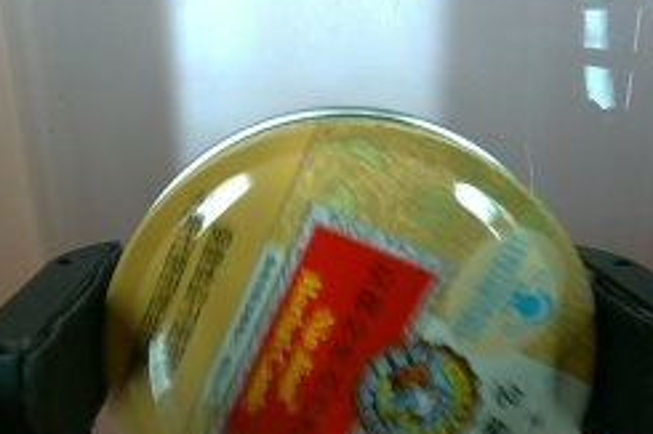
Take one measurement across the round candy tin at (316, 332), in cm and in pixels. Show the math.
Real span ~ 6.2 cm
Edges: (107, 332), (593, 332)
Apparent span = 593 - 107 = 486 px
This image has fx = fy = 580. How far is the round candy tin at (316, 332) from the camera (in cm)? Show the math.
Distance from the camera = focal length * real span / apparent span = 580 * 6.2 / 486 = 7.4 cm
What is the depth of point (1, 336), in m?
0.067
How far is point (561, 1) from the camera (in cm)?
11.6
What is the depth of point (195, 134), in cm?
12.9
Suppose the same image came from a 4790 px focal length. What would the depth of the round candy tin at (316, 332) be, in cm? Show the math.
Distance from the camera = focal length * real span / apparent span = 4790 * 6.2 / 486 = 61.1 cm
